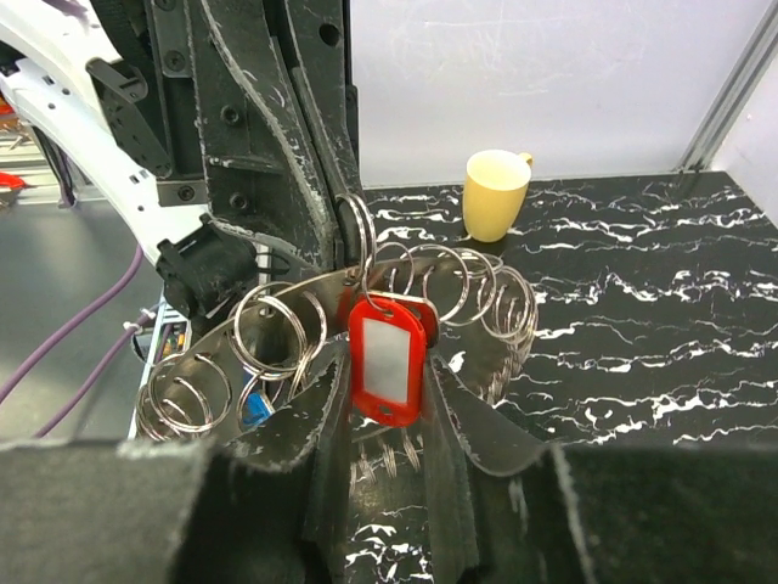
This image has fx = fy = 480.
Suppose the lens is sharp at the distance of the red key at (387, 340). Is the yellow mug blurry from being behind the focus or in front of the focus? Behind the focus.
A gripper starting at the camera moves straight at a fixed speed. Which of the yellow mug or the red key at (387, 340) takes less time to reach? The red key.
Lit by the same flash from equal distance, which of the red key at (387, 340) or the yellow mug would block less of the light? The red key.
Someone mistakenly called the bigger of these two the smaller one. Which did they call smaller, the yellow mug or the red key at (387, 340)? The yellow mug.
